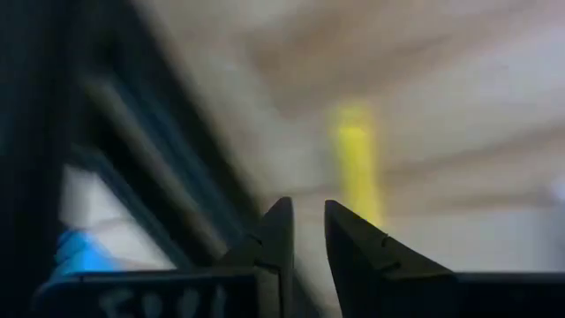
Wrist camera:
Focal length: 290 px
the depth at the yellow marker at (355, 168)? 11.8 cm
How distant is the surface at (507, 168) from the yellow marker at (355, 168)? 5.2 cm
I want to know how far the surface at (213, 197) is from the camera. 14.2 cm
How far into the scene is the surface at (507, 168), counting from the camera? 9.8 cm
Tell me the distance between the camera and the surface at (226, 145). 13.6 cm
